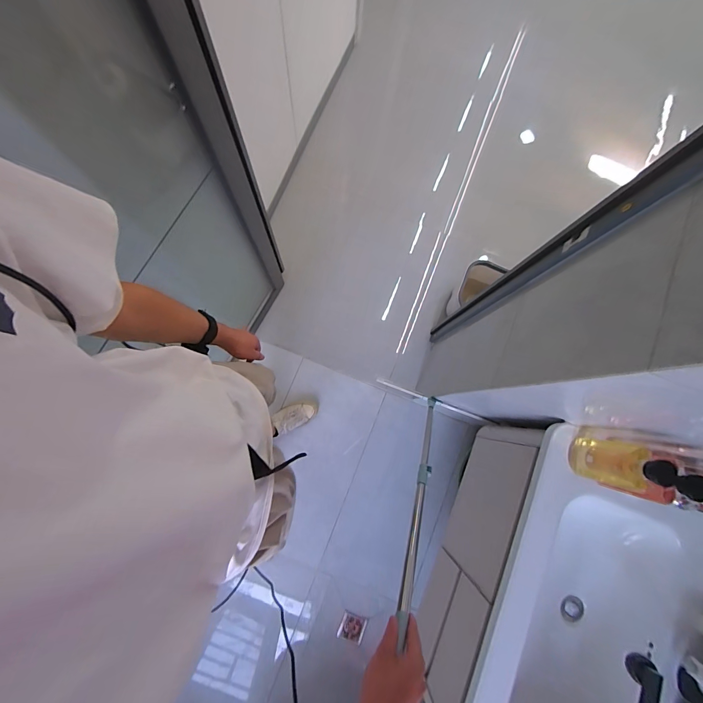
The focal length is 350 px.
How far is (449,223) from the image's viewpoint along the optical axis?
195.6 centimetres

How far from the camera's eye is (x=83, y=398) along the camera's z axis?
0.778 ft

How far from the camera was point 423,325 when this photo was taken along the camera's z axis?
6.041 ft

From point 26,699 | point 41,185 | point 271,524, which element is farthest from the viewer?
point 271,524

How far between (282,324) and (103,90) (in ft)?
3.968

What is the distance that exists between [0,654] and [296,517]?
1.650m

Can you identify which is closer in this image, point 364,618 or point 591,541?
point 591,541

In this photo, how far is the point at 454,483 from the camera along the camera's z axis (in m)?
1.558

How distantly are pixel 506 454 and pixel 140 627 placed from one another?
148.5 centimetres

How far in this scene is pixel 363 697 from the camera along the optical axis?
1.509ft

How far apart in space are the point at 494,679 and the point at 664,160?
1.121 m

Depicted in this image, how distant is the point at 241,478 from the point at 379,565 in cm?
145.8

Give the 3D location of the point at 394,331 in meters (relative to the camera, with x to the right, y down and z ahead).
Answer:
(0.227, -0.107, 1.872)

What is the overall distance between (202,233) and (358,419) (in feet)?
3.772

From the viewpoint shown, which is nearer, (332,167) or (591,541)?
(591,541)

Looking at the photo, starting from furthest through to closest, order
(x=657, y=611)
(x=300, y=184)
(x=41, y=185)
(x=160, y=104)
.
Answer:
(x=300, y=184), (x=160, y=104), (x=657, y=611), (x=41, y=185)

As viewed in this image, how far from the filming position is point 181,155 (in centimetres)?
162.5

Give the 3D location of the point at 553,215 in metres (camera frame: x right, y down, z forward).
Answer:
(0.984, -0.661, 1.713)

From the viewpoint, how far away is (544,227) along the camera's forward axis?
5.693 ft

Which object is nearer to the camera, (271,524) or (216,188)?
(271,524)

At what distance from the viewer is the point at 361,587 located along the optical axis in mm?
1573

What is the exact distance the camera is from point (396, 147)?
2.051 metres

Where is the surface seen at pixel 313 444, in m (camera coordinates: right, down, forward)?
(-0.190, 0.465, 1.755)
